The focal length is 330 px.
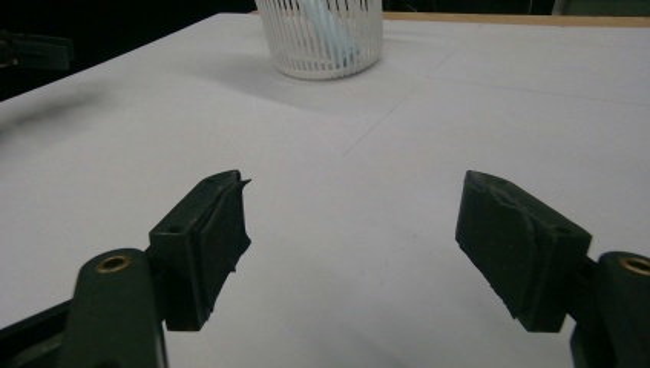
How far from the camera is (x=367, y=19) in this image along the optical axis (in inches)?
12.10

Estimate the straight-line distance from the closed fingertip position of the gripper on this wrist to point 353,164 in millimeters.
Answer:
117

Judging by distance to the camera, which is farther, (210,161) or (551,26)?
(551,26)

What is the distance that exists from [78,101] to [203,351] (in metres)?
0.405

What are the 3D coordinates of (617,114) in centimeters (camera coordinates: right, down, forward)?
(19.5, -4.6, 22.0)

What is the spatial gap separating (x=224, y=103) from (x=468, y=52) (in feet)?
0.820

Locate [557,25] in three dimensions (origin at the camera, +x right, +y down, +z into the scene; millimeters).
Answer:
(250, -170, 354)

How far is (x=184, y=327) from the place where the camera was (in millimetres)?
74

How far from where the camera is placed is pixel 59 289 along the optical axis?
187 mm

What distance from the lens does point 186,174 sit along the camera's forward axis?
0.829ft

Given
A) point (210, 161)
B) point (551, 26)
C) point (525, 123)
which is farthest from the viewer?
point (551, 26)

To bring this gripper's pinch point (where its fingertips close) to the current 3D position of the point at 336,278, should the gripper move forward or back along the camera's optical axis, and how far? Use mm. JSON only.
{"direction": "forward", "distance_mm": 50}

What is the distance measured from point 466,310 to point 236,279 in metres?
0.110

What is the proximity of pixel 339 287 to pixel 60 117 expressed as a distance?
40.5 centimetres

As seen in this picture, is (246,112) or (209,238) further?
(246,112)

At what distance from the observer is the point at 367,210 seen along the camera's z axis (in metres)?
0.193

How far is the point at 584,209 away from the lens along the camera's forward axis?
0.553ft

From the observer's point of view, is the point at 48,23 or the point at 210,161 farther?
the point at 48,23

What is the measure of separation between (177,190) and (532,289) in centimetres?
22.5

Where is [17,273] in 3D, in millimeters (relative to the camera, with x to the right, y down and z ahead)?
(-187, 55, 202)

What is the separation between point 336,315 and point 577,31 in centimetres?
37.2

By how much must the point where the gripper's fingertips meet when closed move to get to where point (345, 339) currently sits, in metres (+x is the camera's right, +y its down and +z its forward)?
(0.000, 0.059, 0.027)

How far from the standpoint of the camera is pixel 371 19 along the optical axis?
31.1 centimetres

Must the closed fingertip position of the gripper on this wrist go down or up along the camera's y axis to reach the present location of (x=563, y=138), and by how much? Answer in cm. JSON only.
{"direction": "up", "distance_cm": 3.5}

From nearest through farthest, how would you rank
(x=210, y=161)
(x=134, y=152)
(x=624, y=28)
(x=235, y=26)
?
(x=210, y=161)
(x=134, y=152)
(x=624, y=28)
(x=235, y=26)

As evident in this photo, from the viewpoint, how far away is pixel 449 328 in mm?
136

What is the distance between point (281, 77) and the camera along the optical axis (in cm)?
36.4
